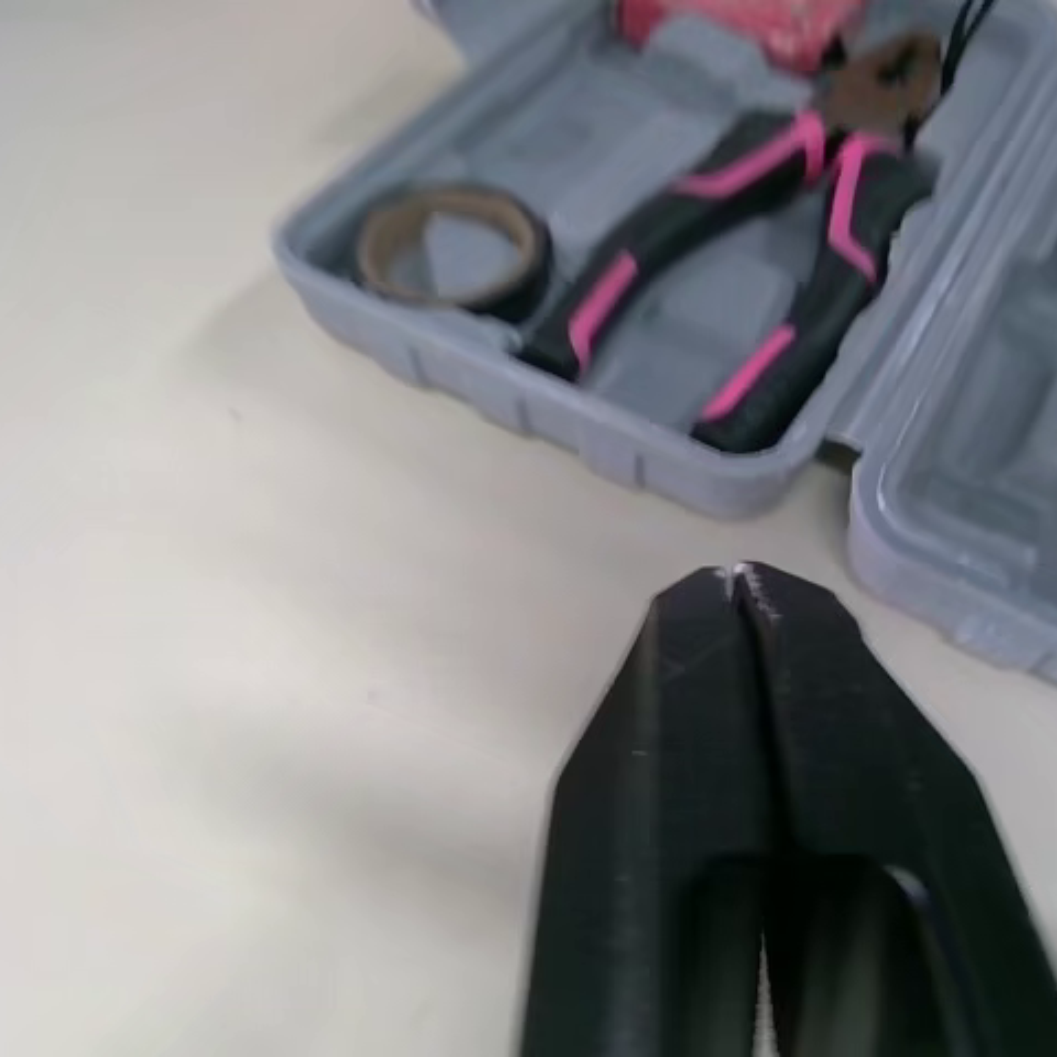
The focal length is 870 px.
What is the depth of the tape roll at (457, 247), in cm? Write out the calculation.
Real span ≈ 4.1 cm
Edges: (362, 230), (549, 264)
Span in the image = √((549 − 362)² + (264 − 230)²) = 190 px
Distance = focal length × real span ÷ span in the image = 870 × 4.1 ÷ 190 = 18.8 cm
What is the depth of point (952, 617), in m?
0.15
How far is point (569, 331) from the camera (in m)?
0.17
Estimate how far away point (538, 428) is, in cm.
16.6
